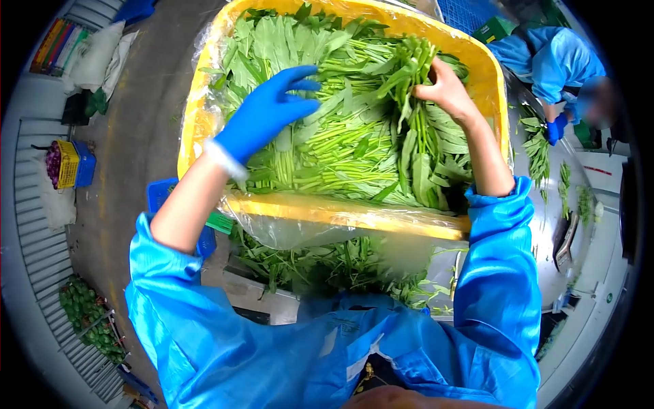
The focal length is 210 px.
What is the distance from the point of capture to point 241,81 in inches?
12.35

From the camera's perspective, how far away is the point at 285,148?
1.262ft

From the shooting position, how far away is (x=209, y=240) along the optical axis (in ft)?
4.559

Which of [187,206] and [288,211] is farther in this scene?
[288,211]

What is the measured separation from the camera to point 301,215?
300 mm

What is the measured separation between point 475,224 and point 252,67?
1.516 ft

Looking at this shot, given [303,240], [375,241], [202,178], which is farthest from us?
[375,241]

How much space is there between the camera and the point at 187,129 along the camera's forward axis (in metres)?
0.279

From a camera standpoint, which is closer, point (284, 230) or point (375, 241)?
point (284, 230)

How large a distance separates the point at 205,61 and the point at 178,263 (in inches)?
13.09

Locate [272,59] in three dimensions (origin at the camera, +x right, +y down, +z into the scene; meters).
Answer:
(-0.081, -0.290, 0.320)

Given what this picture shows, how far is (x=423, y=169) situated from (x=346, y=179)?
15.4cm

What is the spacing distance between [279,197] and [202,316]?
0.215 m

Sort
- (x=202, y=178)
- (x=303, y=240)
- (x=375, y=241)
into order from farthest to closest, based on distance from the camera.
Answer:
(x=375, y=241) → (x=303, y=240) → (x=202, y=178)

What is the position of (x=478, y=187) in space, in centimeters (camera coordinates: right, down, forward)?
(26.2, -3.7, 25.9)

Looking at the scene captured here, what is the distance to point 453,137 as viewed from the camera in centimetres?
35.6

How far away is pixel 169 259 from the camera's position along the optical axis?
20.8 cm

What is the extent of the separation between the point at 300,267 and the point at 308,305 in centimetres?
11.2

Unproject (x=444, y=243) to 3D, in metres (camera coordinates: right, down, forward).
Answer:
(0.244, 0.062, 0.338)

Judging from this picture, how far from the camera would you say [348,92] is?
0.361 metres

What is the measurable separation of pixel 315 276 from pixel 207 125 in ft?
1.498

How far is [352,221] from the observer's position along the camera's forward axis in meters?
0.304
